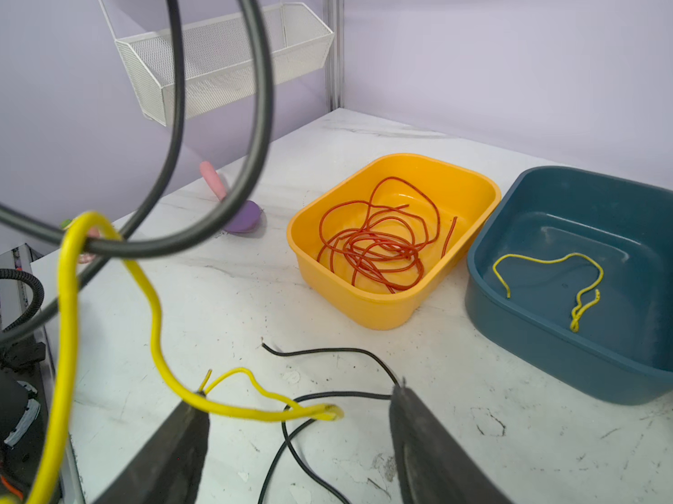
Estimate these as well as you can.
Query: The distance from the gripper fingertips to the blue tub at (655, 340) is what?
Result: Estimated at 366 mm.
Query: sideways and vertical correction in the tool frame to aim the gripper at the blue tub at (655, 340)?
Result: Move 321 mm right and 115 mm down.
